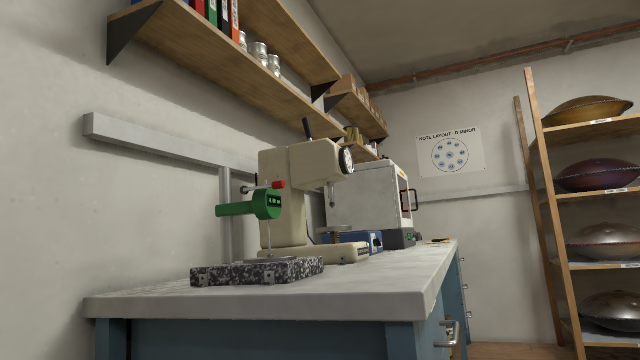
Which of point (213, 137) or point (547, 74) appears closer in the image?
point (213, 137)

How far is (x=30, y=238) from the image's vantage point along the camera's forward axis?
64.9 cm

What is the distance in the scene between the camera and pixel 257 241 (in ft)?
4.43

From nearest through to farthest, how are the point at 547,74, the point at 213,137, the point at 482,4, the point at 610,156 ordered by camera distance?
the point at 213,137, the point at 482,4, the point at 610,156, the point at 547,74

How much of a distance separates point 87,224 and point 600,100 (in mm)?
2880

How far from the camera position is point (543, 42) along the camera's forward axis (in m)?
3.01

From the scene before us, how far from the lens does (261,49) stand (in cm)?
119.4

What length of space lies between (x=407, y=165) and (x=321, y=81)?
5.175ft

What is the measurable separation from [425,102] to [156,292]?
3097mm

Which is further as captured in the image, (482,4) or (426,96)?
(426,96)

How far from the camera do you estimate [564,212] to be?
280.4cm

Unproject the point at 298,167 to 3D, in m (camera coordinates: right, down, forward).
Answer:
(-0.070, -0.041, 1.150)

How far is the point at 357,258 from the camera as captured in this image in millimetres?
1030

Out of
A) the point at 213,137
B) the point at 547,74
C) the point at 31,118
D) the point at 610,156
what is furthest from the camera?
the point at 547,74

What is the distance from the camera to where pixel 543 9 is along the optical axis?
8.372 feet

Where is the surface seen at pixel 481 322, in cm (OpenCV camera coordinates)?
(134.6, 118.8, 292.9)

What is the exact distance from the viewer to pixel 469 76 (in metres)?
3.21

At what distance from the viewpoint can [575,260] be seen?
8.084ft

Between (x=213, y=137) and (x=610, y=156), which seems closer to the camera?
(x=213, y=137)

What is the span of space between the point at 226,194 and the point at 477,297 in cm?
279.6

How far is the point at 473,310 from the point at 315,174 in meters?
2.52

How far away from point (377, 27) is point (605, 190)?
1.85 metres

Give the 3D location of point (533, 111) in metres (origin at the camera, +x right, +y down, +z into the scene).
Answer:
(1.453, -0.466, 2.392)
